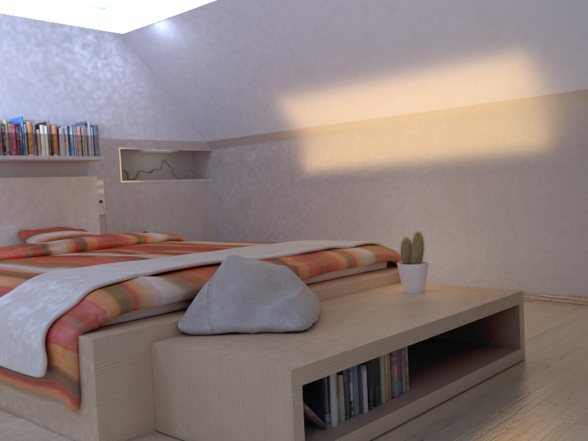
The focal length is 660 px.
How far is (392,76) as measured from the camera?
454 cm

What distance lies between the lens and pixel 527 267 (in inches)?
168

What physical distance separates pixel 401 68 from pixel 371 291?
199 centimetres

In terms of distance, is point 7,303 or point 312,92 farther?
point 312,92

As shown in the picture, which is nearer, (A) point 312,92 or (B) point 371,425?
(B) point 371,425

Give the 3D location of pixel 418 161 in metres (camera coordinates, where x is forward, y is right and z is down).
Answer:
(4.78, 0.91, -0.43)

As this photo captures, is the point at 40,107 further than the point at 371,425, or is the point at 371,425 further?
the point at 40,107

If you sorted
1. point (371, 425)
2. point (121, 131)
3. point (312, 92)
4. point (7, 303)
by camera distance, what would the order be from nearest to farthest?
point (371, 425) → point (7, 303) → point (312, 92) → point (121, 131)

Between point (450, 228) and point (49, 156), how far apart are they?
2992 millimetres

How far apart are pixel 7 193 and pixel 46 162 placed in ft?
1.46

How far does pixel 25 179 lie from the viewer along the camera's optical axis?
192 inches

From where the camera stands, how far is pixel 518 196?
4.29 meters

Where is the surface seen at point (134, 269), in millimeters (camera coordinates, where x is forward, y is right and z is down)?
(2542, -617, 189)

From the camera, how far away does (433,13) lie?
400cm

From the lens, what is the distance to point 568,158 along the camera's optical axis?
13.3ft

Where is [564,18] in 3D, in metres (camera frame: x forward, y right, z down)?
(3.62, 1.50, -1.12)

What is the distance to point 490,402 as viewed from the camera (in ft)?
7.62

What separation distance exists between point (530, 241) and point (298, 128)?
214cm

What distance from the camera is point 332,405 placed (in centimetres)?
200

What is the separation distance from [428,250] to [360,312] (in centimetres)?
236

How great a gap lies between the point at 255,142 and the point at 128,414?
400 cm

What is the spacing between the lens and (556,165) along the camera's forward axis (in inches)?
162

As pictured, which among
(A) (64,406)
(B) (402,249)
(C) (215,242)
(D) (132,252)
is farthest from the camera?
(C) (215,242)
